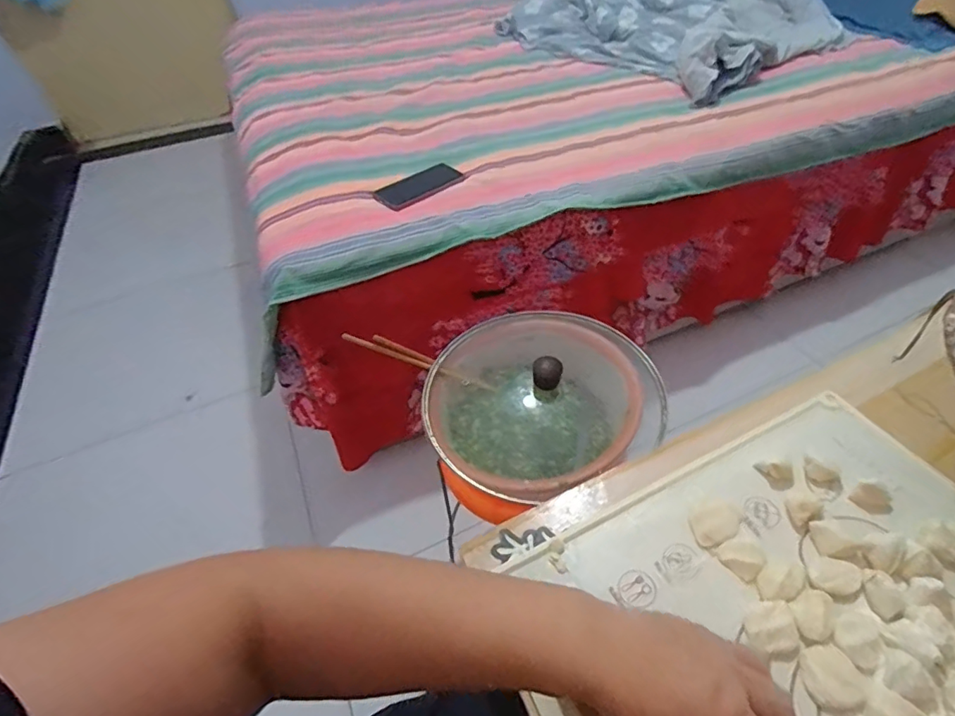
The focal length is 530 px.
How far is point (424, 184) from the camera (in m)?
0.98
